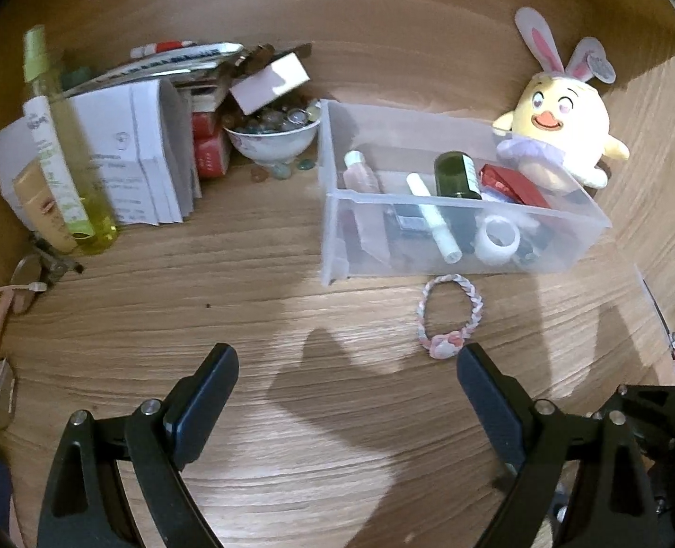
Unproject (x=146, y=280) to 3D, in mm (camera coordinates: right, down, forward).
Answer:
(-151, 6, 194)

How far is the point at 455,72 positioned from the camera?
0.993 ft

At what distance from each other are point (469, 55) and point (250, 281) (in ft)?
1.289

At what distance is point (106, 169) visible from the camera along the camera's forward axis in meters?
0.177

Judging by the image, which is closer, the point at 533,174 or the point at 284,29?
the point at 284,29

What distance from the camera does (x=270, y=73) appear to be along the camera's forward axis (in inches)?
8.75

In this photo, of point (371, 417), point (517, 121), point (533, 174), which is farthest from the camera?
point (517, 121)

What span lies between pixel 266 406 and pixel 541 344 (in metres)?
0.201

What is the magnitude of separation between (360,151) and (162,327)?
245mm

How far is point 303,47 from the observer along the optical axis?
0.228m

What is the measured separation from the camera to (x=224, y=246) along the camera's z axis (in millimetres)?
222

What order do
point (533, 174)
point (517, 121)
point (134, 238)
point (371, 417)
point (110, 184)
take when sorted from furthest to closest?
point (517, 121) → point (533, 174) → point (134, 238) → point (110, 184) → point (371, 417)

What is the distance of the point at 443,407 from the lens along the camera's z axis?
15.2cm

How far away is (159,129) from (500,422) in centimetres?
24.7

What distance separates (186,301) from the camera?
0.186 m

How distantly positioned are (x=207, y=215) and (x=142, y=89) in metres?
0.131

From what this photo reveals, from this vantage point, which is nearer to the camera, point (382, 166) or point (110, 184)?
point (110, 184)

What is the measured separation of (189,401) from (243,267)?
0.147m

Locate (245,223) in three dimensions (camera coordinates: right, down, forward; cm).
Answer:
(-7.9, -4.4, 24.0)

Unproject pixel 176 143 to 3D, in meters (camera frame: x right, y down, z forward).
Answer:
(-0.131, -0.104, 0.192)

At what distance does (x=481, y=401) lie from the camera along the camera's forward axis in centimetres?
8.6

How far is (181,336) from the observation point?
0.170 meters

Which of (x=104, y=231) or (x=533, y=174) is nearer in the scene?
(x=104, y=231)
